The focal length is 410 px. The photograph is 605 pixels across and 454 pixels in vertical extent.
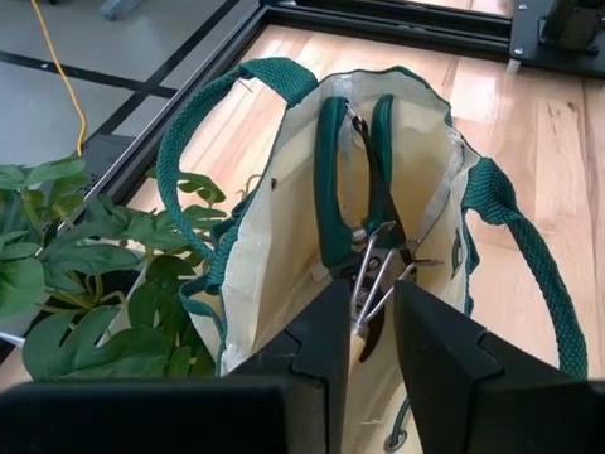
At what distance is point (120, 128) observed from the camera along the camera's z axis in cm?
175.4

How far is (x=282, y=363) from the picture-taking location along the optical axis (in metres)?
0.06

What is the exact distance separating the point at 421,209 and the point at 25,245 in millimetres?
195

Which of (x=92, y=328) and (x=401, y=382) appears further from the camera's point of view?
(x=401, y=382)

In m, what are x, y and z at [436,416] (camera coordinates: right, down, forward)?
(0.025, 0.035, 0.072)

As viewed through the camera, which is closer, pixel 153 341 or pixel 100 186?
pixel 153 341

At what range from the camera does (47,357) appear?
7.38 inches

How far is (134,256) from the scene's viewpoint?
21.2 centimetres

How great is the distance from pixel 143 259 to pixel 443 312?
0.18m

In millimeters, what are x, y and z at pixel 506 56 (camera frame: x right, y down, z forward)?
(238, -200, 458)

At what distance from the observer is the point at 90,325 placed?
0.19 meters

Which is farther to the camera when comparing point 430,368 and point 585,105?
point 585,105

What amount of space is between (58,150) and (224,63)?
1.53 meters

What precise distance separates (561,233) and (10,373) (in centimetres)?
42.3

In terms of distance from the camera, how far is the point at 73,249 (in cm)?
21.0

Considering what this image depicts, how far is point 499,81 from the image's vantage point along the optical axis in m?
0.45

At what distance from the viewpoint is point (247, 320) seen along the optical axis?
152 millimetres
